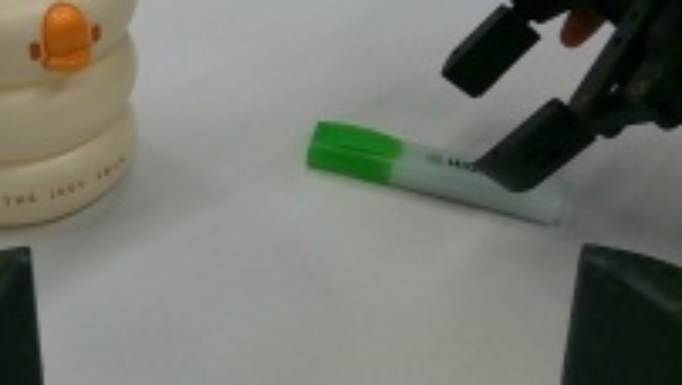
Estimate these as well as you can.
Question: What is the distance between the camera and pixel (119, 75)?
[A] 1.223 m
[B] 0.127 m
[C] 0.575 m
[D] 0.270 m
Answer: D

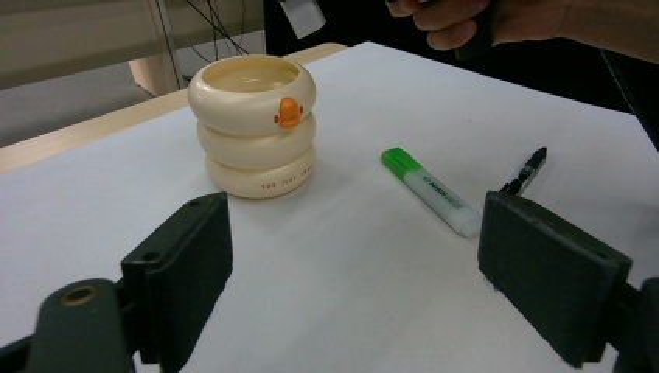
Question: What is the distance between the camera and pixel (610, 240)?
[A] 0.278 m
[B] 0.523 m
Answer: A

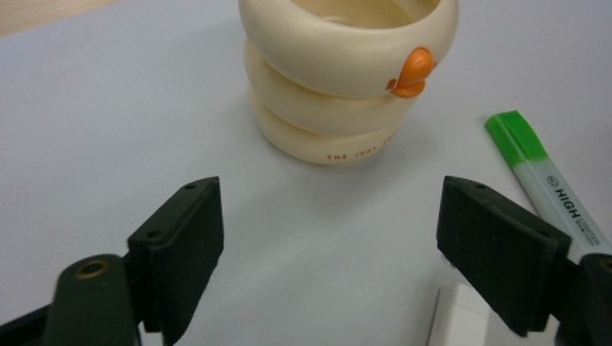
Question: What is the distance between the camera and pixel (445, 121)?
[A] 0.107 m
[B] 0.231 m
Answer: B

